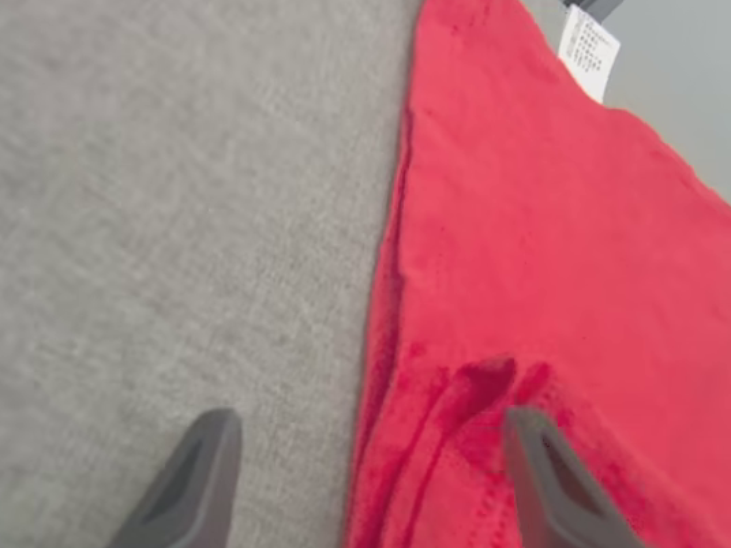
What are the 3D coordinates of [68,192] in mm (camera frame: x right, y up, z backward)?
(-50, 14, -118)

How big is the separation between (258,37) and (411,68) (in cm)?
4.7

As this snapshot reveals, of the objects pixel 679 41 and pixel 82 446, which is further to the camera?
pixel 679 41

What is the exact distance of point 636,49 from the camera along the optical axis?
2.231 feet

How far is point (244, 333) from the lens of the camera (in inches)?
4.82

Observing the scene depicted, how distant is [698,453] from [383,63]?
0.459ft

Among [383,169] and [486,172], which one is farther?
[486,172]

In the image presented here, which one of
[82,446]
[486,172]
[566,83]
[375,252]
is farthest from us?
[566,83]

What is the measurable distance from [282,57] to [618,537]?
0.135 m

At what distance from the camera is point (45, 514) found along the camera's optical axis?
0.090 meters

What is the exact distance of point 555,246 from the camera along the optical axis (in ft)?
0.635

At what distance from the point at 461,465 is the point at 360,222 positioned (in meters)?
0.059

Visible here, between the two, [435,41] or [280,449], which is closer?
[280,449]

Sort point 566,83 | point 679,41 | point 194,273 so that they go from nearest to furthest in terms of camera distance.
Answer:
point 194,273, point 566,83, point 679,41

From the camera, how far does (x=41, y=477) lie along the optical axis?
9.3 cm

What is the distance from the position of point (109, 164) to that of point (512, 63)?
14.8 cm

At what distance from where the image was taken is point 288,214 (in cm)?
14.4

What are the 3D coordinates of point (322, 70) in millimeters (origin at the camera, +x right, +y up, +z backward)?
(-11, 50, -177)

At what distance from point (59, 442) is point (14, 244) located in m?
0.033

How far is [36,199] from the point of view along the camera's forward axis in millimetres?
115

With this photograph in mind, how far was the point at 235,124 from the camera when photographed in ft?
0.489

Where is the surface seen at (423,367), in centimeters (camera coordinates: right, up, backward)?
(1.2, -1.9, -13.9)

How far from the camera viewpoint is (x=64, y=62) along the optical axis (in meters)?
0.133
